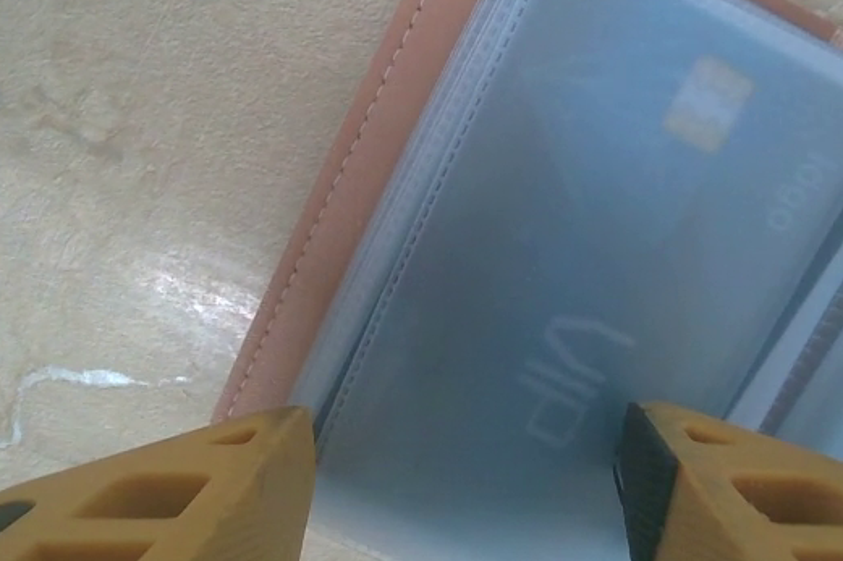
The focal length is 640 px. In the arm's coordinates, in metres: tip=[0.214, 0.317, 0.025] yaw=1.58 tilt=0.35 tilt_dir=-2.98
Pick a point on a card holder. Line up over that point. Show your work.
Card holder: at (644, 177)
Going straight down, the gripper lands at: (471, 434)
Gap right in the image ≈ 0.023 m
Gap up in the image ≈ 0.039 m
Image right, in the arm's axes = (cos(yaw), sin(yaw)) = (cos(1.58), sin(1.58)) = (-0.009, 1.000)
Image up, in the arm's axes = (-sin(yaw), cos(yaw)) = (-1.000, -0.009)
Move = gap right · image right + gap up · image up = 0.023 · (-0.009, 1.000) + 0.039 · (-1.000, -0.009) = (-0.039, 0.023) m
Goal = tip + move = (0.214, 0.317) + (-0.039, 0.023) = (0.175, 0.340) m
Distance to move = √((-0.039)² + 0.023²) = 0.045 m
Lined up to begin with (within 0.02 m)? 0.045 ≥ 0.02, so no
